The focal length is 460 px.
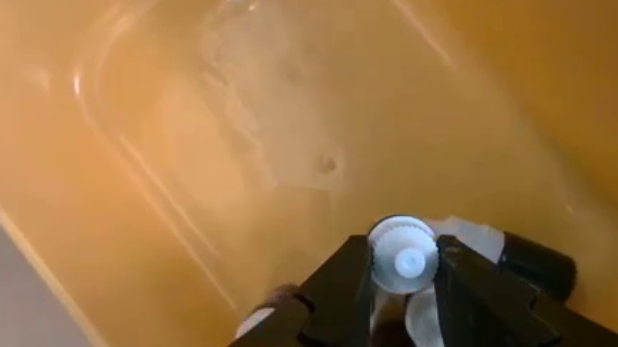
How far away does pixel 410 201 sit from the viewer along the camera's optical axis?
0.15m

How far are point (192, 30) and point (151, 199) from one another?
0.197 ft

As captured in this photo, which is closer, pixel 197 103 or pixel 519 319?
pixel 519 319

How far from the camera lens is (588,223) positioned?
0.14 metres

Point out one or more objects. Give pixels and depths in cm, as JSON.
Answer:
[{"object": "small white-capped bottle", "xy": [400, 259], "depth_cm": 10.1}]

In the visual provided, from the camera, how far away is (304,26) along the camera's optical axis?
15.6 cm

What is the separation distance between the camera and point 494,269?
0.267 ft

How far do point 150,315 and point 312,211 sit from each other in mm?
58

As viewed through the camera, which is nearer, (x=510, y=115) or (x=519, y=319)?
(x=519, y=319)

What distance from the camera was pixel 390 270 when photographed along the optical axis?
10.2 cm

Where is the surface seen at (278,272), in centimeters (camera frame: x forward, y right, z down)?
(16.0, -1.0, 3.4)

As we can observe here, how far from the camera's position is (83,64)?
6.64 inches

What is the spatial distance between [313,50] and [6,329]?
6.00 inches

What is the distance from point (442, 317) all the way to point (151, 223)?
0.11 meters

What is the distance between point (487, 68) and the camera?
13.9 centimetres

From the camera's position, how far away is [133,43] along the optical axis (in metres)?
0.17

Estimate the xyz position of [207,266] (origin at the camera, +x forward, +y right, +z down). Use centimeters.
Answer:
(16.4, -3.5, 3.2)

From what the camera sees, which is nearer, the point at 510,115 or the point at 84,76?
the point at 510,115
